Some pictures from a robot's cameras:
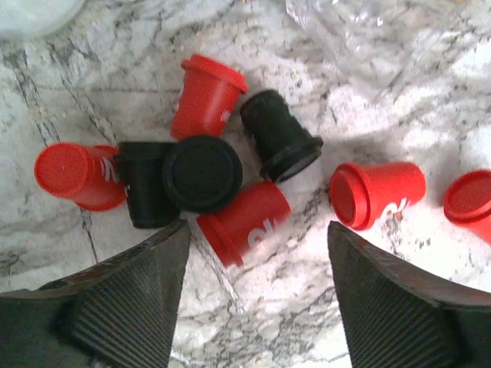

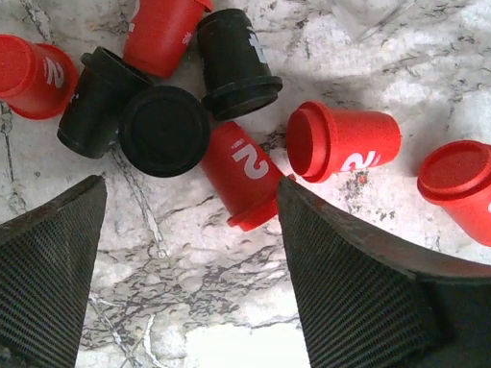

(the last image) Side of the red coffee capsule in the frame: left.
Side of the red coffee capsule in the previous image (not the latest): right.
